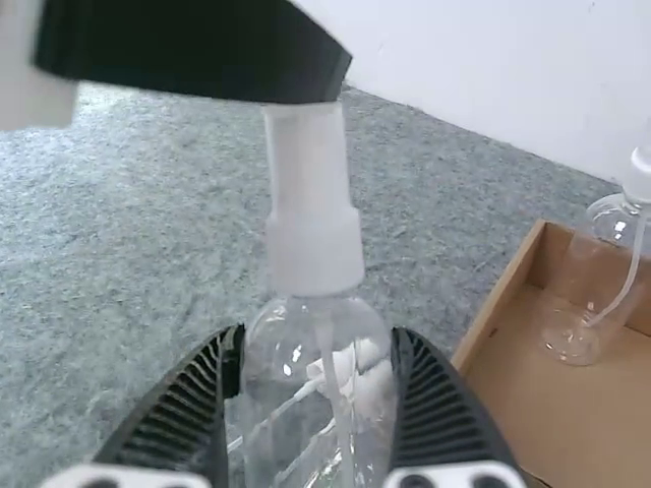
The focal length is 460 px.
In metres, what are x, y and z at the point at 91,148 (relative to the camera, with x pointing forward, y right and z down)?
(0.385, -0.203, -0.080)

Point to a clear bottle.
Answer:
(300, 381)

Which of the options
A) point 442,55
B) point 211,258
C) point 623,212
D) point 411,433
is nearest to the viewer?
point 411,433

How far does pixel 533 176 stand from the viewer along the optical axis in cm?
36.7

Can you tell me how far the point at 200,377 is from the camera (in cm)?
10.5

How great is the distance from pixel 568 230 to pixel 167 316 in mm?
233

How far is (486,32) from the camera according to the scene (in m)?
0.398

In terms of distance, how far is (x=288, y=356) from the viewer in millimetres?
121

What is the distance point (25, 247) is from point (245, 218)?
0.144 metres

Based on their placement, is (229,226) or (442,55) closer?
(229,226)

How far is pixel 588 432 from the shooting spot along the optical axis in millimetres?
231

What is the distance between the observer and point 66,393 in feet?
0.763

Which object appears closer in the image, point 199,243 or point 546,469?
point 546,469

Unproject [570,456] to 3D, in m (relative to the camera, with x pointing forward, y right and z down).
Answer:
(0.222, 0.114, 0.103)

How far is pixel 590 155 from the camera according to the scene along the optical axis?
0.392 metres

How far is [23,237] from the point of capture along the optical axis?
311mm

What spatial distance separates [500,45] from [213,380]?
1.290 feet

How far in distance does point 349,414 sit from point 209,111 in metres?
0.367
